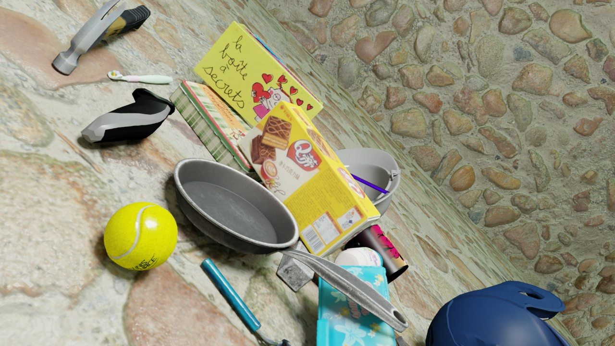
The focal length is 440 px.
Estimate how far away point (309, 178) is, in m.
0.657
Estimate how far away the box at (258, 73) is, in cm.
82.4
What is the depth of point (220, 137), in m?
0.755
